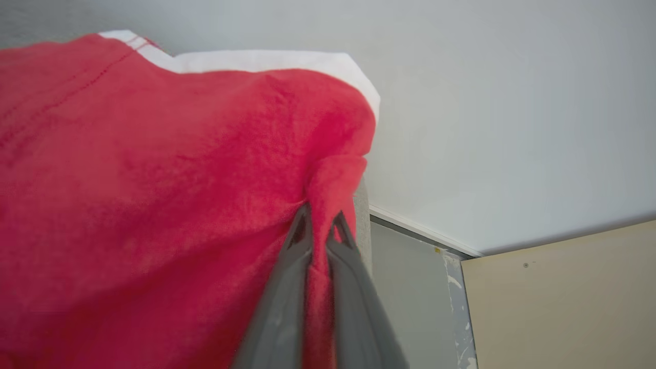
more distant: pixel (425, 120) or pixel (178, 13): pixel (425, 120)
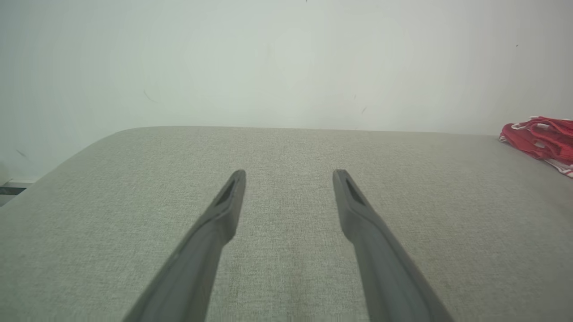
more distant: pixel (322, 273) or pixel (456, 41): pixel (456, 41)
